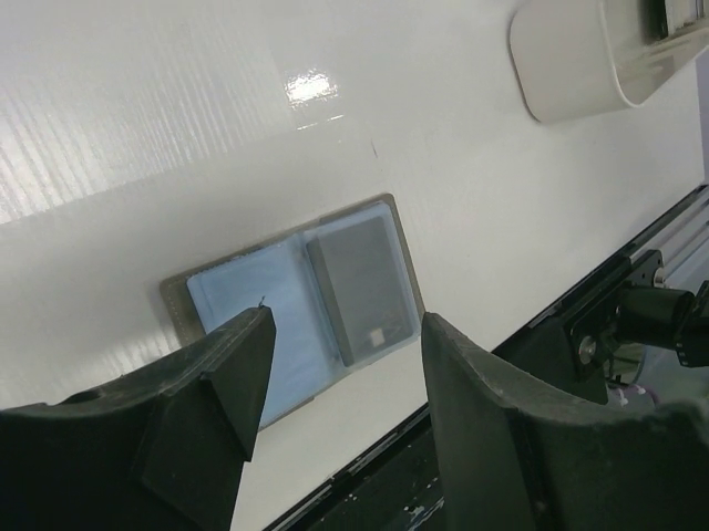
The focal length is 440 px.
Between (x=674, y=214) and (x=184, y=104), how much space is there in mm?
586

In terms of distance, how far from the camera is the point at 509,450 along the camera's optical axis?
6.1 cm

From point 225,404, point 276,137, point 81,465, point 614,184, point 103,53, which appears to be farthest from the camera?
point 614,184

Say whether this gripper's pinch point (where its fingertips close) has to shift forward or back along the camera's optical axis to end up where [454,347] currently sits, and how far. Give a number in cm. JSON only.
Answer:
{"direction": "back", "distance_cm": 4.4}

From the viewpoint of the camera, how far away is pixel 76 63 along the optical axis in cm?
19.3

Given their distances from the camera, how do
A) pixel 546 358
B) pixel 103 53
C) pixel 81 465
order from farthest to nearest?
pixel 546 358 → pixel 103 53 → pixel 81 465

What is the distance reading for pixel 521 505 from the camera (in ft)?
0.206

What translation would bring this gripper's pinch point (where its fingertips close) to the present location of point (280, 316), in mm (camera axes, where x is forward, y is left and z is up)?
(98, 40, -11)

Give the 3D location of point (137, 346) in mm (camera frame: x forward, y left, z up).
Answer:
(216, 111, -39)

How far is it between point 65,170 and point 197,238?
65mm

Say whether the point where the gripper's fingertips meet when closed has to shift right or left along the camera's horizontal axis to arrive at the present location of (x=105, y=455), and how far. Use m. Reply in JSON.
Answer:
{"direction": "left", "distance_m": 0.028}

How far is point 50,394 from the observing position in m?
0.197

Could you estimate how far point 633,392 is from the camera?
50.5 cm

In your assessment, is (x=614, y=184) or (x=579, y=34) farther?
(x=614, y=184)

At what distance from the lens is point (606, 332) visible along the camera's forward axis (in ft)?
1.478

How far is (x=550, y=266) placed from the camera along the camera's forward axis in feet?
1.322

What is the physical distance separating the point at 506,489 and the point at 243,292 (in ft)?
0.629

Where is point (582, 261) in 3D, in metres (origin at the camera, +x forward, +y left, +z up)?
(0.433, -0.224, 0.008)

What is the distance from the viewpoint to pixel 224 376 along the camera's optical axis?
100mm

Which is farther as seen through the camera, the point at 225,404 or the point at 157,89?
the point at 157,89

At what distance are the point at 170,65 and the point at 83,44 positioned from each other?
0.120 feet

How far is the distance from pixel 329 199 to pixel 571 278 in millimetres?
280

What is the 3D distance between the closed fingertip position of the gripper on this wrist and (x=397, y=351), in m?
0.169

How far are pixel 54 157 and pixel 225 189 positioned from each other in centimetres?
7.7

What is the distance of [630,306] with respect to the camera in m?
0.445

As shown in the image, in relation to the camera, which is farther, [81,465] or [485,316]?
[485,316]

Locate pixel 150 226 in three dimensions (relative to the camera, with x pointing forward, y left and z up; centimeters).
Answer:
(21.5, 10.4, 2.2)
